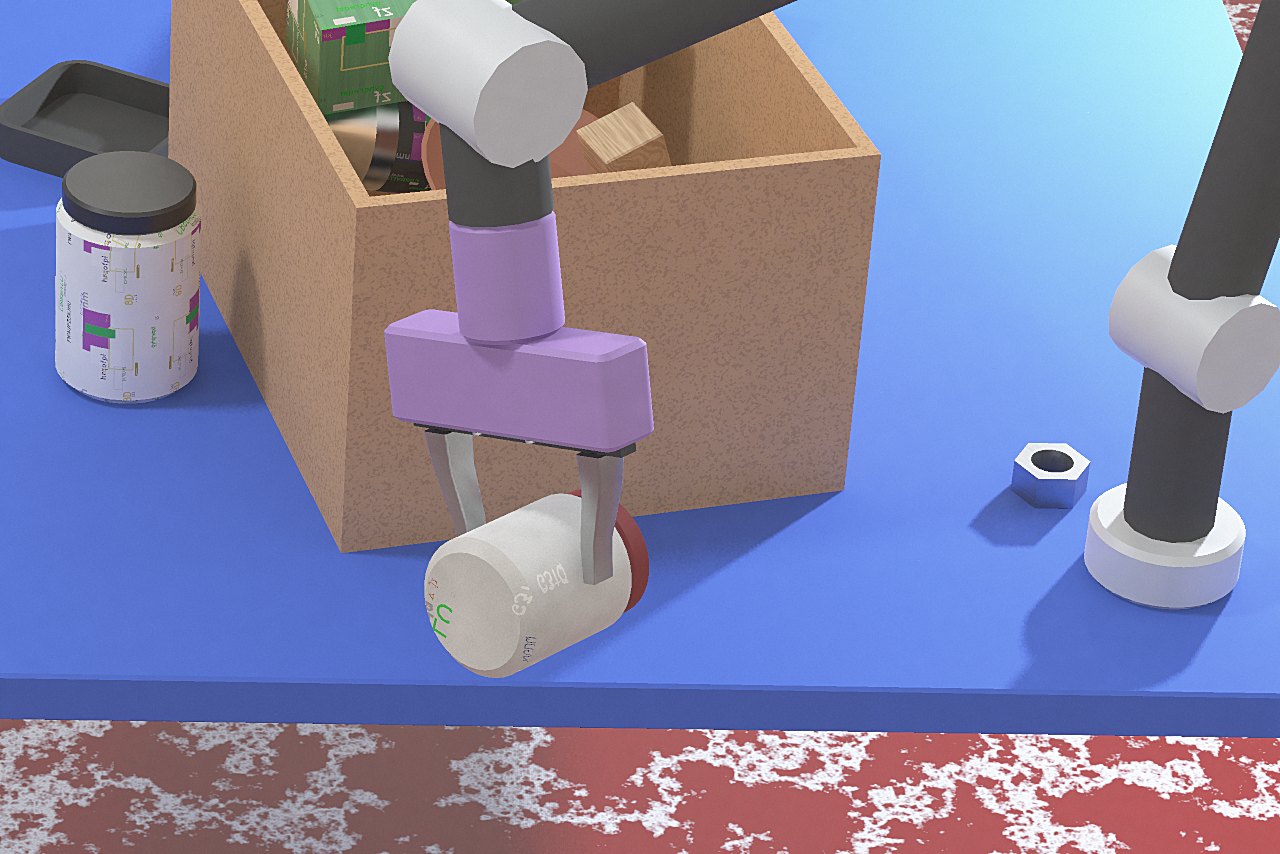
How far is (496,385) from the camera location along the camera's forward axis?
232.5 centimetres

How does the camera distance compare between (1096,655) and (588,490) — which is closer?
(588,490)

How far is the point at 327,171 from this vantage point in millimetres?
2574

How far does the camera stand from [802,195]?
8.579 ft

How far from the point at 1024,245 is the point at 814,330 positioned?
0.362m

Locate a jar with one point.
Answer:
(127, 277)

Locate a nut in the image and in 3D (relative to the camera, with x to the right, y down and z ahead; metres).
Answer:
(1050, 475), at (0.235, 0.028, 2.724)

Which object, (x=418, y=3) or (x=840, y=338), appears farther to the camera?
(x=840, y=338)

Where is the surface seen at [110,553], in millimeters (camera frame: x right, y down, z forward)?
(-292, 70, 2624)

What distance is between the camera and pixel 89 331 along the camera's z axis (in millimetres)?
2730

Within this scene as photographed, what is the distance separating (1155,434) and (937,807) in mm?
1047

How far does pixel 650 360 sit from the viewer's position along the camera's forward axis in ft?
8.662

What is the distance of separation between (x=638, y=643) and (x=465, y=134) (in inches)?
16.40

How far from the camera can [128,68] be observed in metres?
3.109

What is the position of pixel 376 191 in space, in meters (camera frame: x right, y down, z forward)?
(-0.166, -0.148, 2.987)

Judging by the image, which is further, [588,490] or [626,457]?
[626,457]

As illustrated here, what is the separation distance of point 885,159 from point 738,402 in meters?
0.443

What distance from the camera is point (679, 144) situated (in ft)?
9.546

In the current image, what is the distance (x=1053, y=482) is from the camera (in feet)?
8.931
